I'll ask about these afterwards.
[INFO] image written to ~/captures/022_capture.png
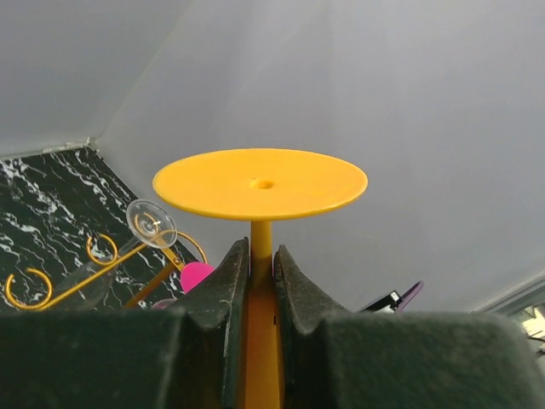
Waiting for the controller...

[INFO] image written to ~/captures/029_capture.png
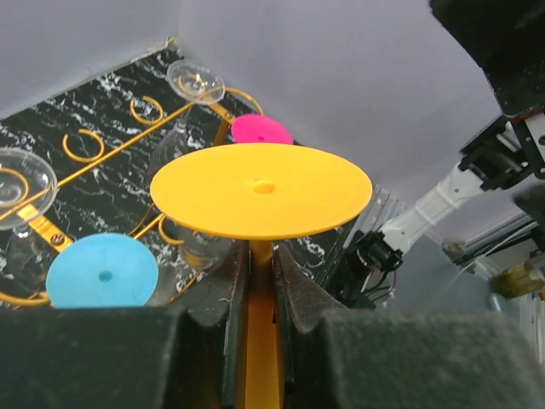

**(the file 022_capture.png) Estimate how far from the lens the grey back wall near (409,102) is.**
712 mm, roughly.

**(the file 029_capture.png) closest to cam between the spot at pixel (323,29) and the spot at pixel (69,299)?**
The spot at pixel (69,299) is the nearer one.

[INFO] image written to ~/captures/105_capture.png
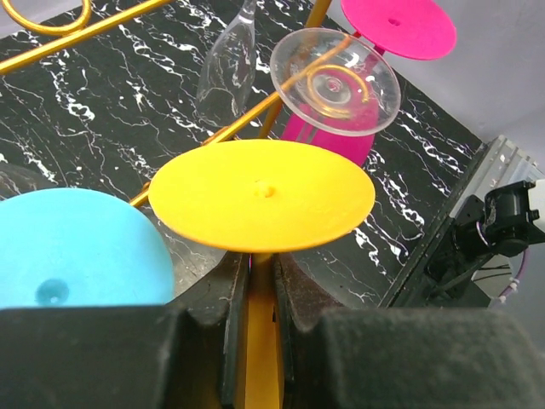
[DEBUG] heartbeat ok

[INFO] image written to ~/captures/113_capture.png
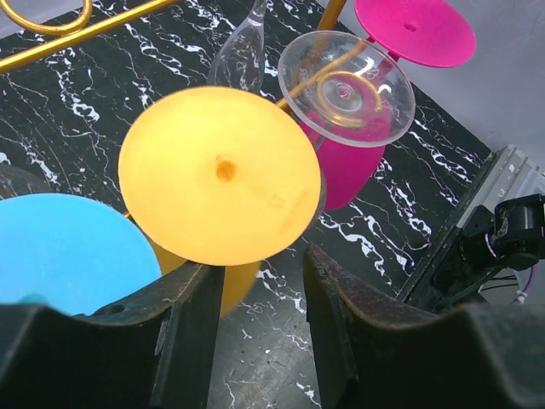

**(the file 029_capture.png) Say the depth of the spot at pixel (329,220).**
Looks like 99 mm.

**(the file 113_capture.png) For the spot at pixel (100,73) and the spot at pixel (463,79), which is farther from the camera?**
The more distant is the spot at pixel (463,79).

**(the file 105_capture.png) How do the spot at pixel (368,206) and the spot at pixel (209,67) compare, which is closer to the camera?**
Going with the spot at pixel (368,206).

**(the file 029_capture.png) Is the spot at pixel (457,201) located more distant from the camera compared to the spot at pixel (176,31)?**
Nope.

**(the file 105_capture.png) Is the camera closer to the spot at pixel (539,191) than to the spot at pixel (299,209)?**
Nope.

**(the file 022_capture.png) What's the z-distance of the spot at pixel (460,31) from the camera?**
Maybe 648 mm.

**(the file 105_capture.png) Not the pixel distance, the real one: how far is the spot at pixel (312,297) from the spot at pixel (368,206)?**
Best guess: 35 mm.

